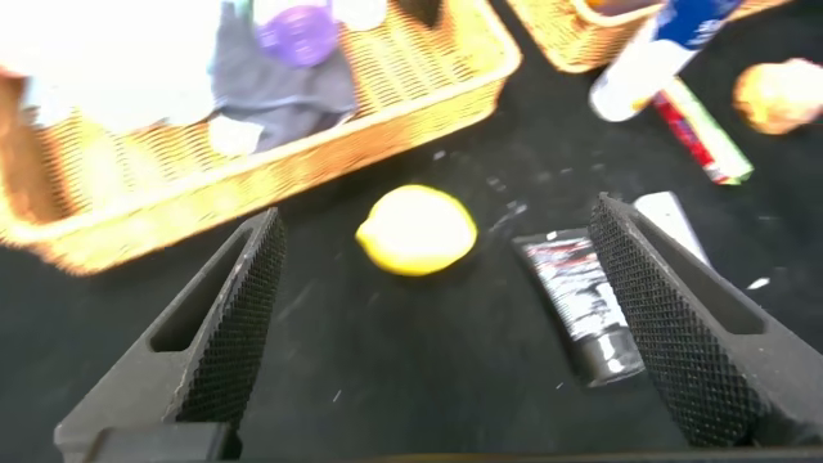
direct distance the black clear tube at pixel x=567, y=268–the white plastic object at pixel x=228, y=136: 29.7 centimetres
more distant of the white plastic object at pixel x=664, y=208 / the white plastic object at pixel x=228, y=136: the white plastic object at pixel x=664, y=208
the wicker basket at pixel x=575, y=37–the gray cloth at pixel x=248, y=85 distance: 32.1 centimetres
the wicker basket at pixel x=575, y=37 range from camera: 41.6 centimetres
